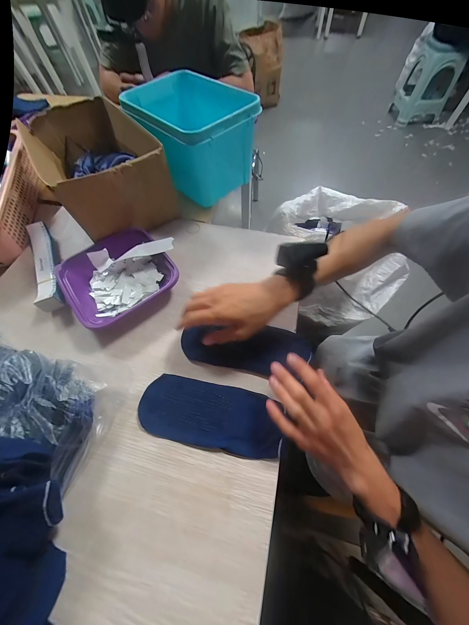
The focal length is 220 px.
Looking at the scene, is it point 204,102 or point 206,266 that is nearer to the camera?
point 206,266

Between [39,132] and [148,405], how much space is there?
68.8cm

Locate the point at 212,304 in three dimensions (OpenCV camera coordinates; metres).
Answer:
(-0.030, -0.011, 0.309)

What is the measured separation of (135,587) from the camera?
25.1 centimetres

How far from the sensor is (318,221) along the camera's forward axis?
785mm

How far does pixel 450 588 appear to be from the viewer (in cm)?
23.0

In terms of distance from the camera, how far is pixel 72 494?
290 mm

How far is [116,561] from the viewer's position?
26.1 cm

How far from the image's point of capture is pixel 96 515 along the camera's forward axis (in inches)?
11.04

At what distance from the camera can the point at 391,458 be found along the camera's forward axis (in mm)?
359

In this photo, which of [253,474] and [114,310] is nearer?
[253,474]

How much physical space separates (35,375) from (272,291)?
34.1cm

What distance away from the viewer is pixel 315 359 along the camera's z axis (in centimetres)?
52.5

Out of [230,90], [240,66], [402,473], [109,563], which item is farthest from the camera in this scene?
[240,66]

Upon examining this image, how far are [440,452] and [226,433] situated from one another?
0.28 meters

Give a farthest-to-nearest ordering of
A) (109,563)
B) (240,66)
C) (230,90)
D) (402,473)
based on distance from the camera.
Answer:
1. (240,66)
2. (230,90)
3. (402,473)
4. (109,563)

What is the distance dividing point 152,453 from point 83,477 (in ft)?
0.30

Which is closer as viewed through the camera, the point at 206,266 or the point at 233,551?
the point at 233,551

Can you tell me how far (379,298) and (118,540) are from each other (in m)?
0.75

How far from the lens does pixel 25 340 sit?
39.5cm

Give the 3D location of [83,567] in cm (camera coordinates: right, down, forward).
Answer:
(-17.6, 29.8, 25.9)

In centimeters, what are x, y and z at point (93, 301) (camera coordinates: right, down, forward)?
(-26.2, -2.1, 41.3)

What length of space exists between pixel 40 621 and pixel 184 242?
1.823 ft
